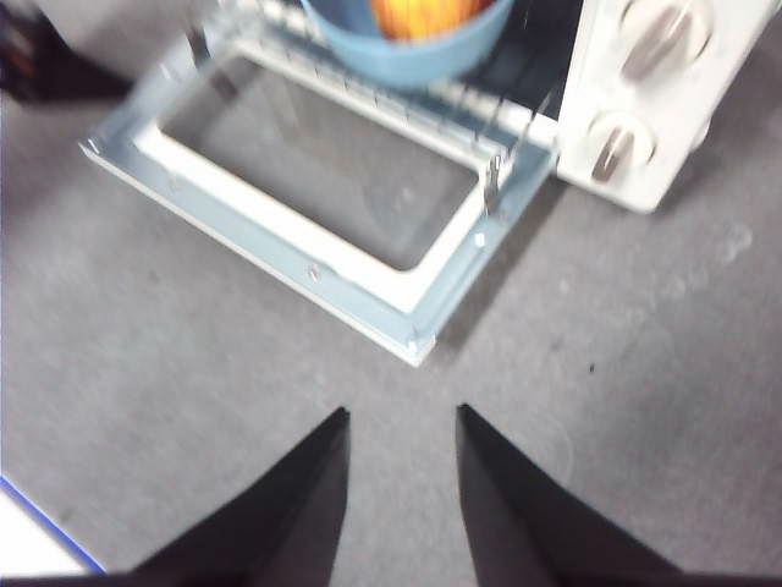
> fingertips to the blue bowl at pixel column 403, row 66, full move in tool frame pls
0.1 centimetres to the right, 7.8 centimetres up, 21.8 centimetres forward
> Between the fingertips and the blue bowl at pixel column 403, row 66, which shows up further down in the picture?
the fingertips
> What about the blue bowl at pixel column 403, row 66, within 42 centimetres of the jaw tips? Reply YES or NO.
YES
